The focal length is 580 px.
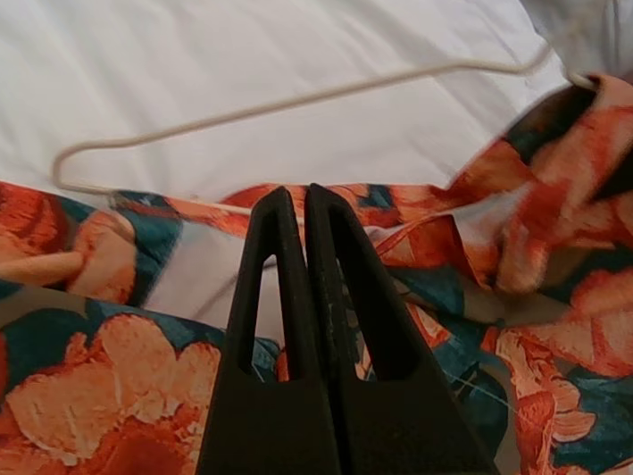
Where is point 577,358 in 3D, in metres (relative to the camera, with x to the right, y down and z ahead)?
(0.121, 0.057, 0.286)

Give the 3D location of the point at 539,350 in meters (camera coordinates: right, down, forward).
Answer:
(0.103, 0.053, 0.282)

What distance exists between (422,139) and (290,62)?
108 millimetres

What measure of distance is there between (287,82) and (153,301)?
0.190 m

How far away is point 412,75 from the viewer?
0.438m

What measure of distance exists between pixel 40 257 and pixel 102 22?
16.5 cm

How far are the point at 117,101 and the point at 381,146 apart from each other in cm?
17.4

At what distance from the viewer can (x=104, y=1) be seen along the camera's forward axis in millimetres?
322

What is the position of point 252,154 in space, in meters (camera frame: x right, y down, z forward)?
(-0.038, -0.048, 0.328)

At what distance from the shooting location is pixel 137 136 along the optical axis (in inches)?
11.48

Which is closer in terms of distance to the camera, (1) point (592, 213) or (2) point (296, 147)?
(1) point (592, 213)

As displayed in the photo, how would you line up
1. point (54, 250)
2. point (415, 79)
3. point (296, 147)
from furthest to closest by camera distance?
1. point (415, 79)
2. point (296, 147)
3. point (54, 250)

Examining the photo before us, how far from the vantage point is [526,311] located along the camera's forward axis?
27.7cm

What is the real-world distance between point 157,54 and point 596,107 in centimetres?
22.6

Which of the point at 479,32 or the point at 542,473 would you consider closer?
the point at 542,473

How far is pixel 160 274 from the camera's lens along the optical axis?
9.37 inches

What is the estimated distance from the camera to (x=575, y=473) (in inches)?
10.21

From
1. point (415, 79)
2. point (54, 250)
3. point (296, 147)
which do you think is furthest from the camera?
point (415, 79)

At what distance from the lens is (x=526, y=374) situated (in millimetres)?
269

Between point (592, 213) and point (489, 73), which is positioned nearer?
point (592, 213)

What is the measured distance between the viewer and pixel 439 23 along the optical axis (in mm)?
488

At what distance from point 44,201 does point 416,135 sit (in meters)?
0.262

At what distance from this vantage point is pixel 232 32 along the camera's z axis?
0.361 metres
